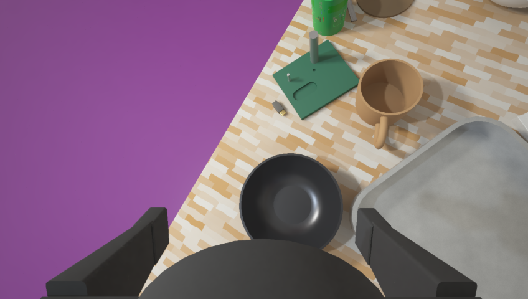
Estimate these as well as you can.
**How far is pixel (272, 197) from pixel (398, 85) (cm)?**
25 centimetres.

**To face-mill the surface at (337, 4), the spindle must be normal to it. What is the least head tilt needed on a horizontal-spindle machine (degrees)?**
0°.

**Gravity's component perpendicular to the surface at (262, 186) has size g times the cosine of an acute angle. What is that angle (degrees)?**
48°.

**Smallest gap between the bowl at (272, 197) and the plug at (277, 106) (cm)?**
8 centimetres.

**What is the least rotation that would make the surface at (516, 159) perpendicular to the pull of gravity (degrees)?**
89°.

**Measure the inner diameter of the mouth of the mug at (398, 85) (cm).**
7 centimetres.

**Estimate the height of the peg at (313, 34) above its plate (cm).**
7 centimetres.

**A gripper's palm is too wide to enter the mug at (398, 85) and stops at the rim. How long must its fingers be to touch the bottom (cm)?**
6 centimetres.

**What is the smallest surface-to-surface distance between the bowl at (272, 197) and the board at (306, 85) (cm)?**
7 centimetres.

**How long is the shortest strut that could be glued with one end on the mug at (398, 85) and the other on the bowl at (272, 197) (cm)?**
7 centimetres.

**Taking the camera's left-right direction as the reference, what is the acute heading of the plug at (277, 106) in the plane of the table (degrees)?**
53°.

